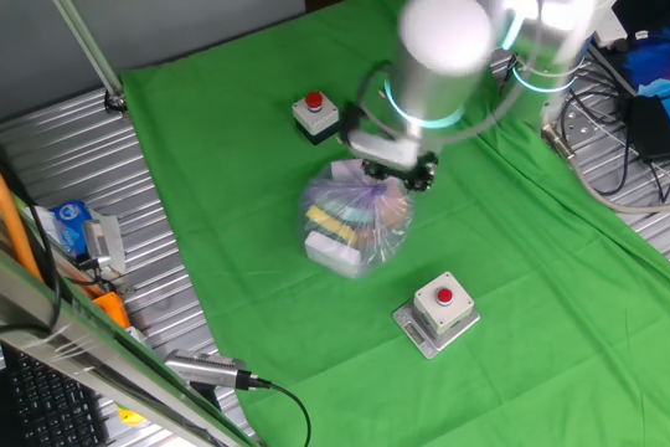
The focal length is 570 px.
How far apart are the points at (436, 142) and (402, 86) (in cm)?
11.9
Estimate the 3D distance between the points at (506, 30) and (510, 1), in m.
0.029
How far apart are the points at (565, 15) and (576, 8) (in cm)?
1.4
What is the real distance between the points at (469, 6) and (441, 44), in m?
0.047
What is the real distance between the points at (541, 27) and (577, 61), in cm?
42.9
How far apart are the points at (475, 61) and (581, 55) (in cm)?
54.6
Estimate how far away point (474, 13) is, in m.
0.539
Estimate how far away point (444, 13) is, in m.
0.535
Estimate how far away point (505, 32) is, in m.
0.620
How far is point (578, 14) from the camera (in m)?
0.630
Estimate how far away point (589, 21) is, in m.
0.635
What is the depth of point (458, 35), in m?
0.533
